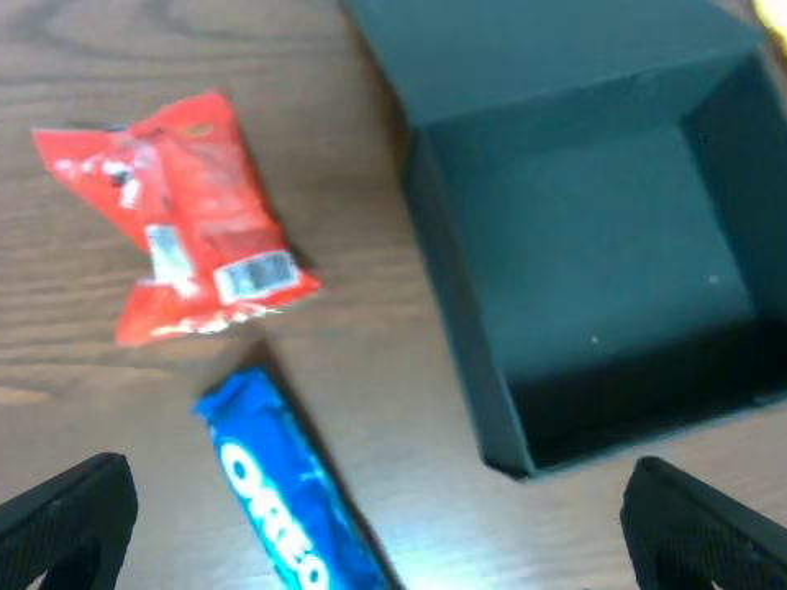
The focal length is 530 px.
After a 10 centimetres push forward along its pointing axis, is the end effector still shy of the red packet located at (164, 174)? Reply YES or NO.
YES.
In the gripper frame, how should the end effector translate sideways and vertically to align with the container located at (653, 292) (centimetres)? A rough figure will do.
Right by 18 centimetres and down by 7 centimetres.
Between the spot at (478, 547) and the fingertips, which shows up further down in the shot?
The spot at (478, 547).
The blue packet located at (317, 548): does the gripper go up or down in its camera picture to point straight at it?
Down.
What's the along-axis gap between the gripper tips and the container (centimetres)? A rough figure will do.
23 centimetres.
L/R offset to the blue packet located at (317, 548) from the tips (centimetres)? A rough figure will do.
Left by 3 centimetres.
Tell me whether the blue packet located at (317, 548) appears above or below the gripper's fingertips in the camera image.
Below.
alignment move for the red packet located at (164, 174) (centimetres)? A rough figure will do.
Left by 12 centimetres and up by 0 centimetres.
